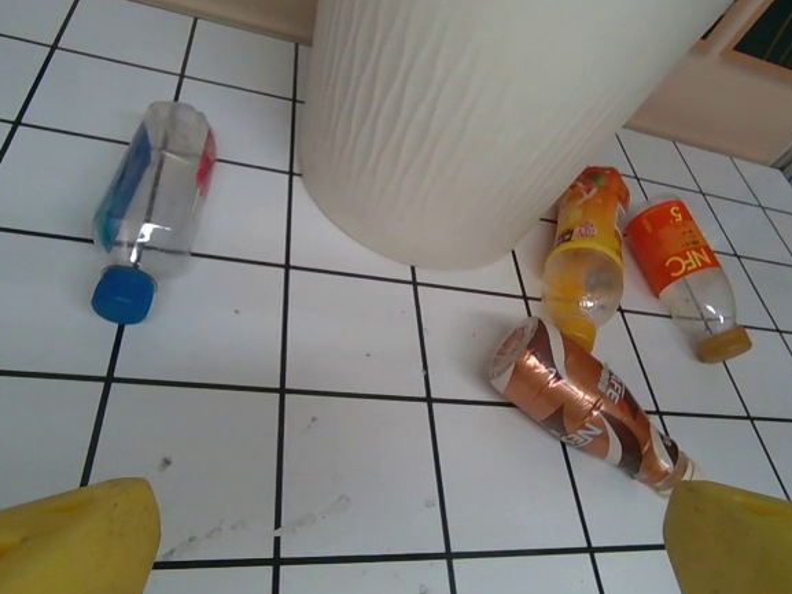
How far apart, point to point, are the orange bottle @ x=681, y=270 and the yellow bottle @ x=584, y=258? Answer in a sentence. The distance from the orange bottle @ x=681, y=270 to the yellow bottle @ x=584, y=258 is 11.2 centimeters.
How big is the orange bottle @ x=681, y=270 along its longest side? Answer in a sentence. At its longest, the orange bottle @ x=681, y=270 measures roughly 15.4 centimeters.
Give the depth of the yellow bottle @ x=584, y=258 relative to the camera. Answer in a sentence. The image puts the yellow bottle @ x=584, y=258 at a depth of 43.4 centimeters.
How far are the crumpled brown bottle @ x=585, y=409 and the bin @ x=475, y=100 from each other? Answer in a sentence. Going straight from the crumpled brown bottle @ x=585, y=409 to the bin @ x=475, y=100 covers 20.2 centimeters.
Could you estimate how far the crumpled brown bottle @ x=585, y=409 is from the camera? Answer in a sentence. The estimated depth of the crumpled brown bottle @ x=585, y=409 from the camera is 35.0 centimeters.
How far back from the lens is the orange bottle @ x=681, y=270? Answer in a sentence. In this image, the depth of the orange bottle @ x=681, y=270 is roughly 48.0 centimeters.
